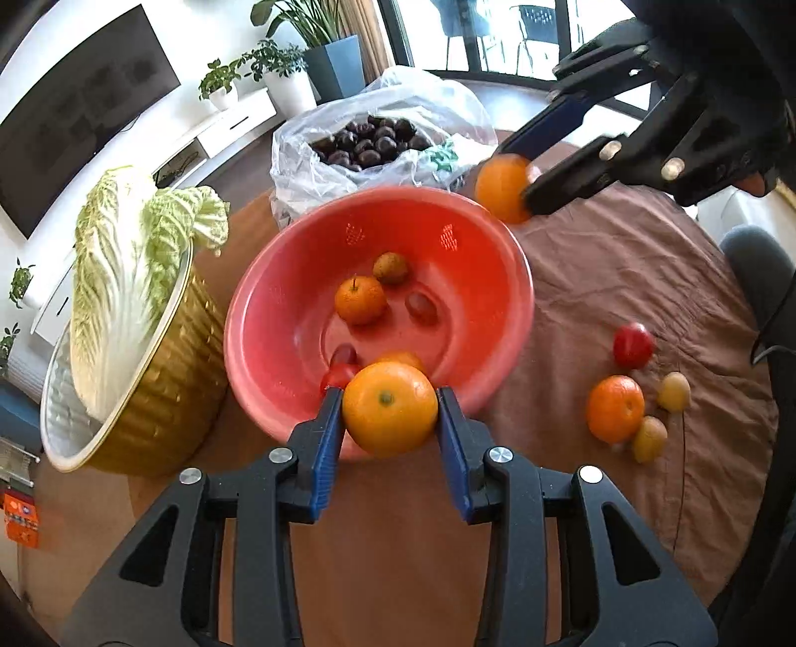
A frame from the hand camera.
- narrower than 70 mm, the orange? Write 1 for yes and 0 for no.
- 1
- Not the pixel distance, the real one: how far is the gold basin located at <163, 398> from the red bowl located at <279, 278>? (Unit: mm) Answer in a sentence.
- The distance of the gold basin from the red bowl is about 125 mm.
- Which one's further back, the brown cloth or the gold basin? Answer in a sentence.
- Between the brown cloth and the gold basin, the greater distance from the camera belongs to the brown cloth.
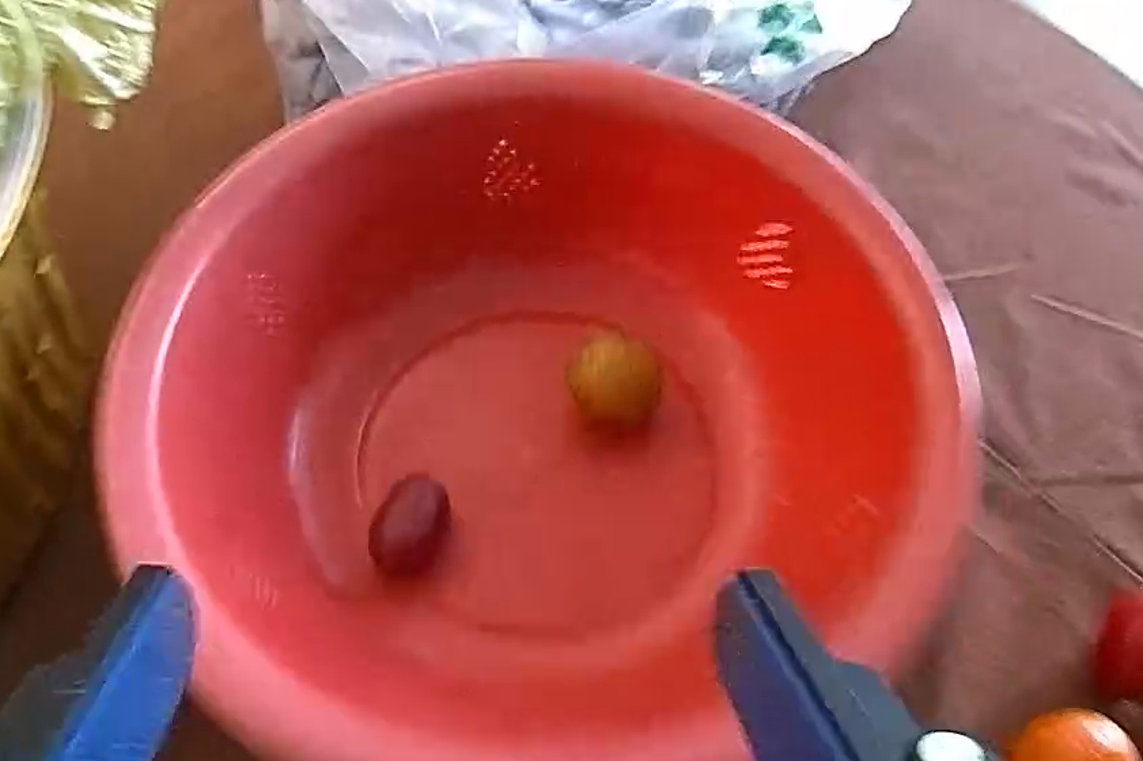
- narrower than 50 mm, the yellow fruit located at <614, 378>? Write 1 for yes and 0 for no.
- 1
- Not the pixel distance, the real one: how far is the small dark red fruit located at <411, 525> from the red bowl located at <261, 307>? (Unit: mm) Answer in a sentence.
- The distance of the small dark red fruit located at <411, 525> from the red bowl is about 69 mm.
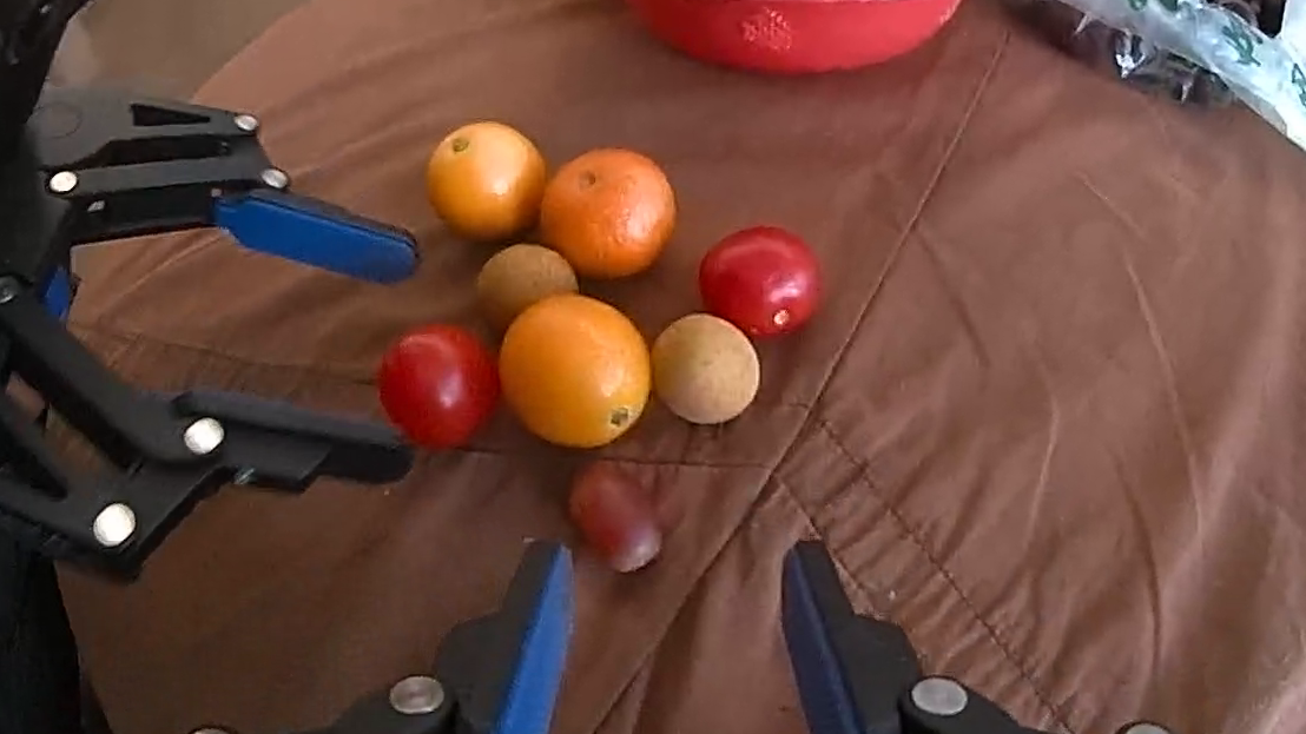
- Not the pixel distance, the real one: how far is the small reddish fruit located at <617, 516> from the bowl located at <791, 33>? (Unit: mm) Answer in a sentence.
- The distance of the small reddish fruit from the bowl is about 177 mm.
